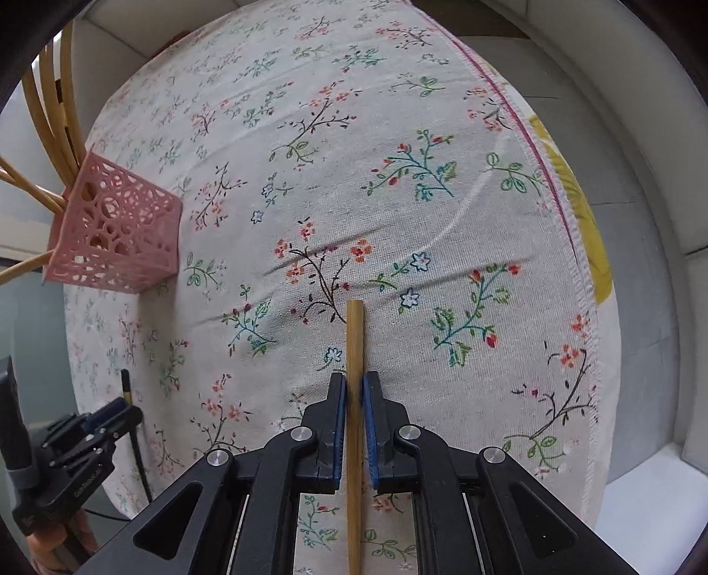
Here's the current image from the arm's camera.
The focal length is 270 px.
<question>Depth of point (267, 504) from the viewer? Measure in inches. Tell me briefly.</question>
<answer>Roughly 1.9 inches.</answer>
<question>how far away is point (271, 326) from point (442, 351)
Measure in inches. Tell me briefly.</question>
<answer>Around 3.4 inches.</answer>
<question>distance point (338, 376) and point (267, 504)
Measure in inches. Tell me briefly.</question>
<answer>About 2.8 inches.</answer>
